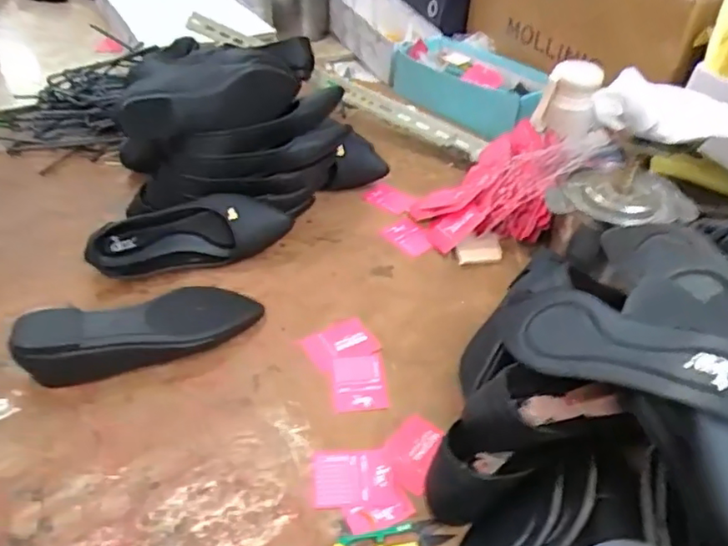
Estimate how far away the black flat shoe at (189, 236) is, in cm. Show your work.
Edge pixels: (86, 262), (286, 213)
True size across the line of sight ≈ 26.8 cm
Apparent size = √((286 - 86)² + (262 - 213)²) = 206 px
Focal length ≈ 590 px
Depth = focal length · true size / apparent size = 590 · 26.8 / 206 = 76.8 cm
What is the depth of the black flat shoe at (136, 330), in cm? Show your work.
Edge pixels: (11, 354), (264, 314)
True size across the line of sight ≈ 27.8 cm
Apparent size = √((264 - 11)² + (354 - 314)²) = 256 px
Depth = focal length · true size / apparent size = 590 · 27.8 / 256 = 64.1 cm
